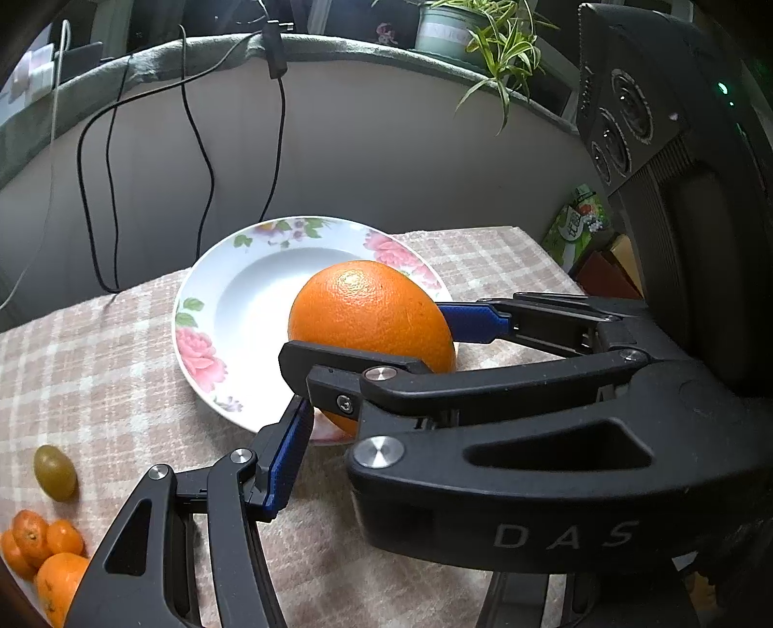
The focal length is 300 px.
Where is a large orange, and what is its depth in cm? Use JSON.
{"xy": [366, 306], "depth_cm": 9.6}
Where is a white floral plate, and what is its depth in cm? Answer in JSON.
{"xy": [235, 299], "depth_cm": 18.2}
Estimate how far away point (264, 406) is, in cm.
13.4
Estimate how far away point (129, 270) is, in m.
0.284
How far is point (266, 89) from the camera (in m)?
0.226
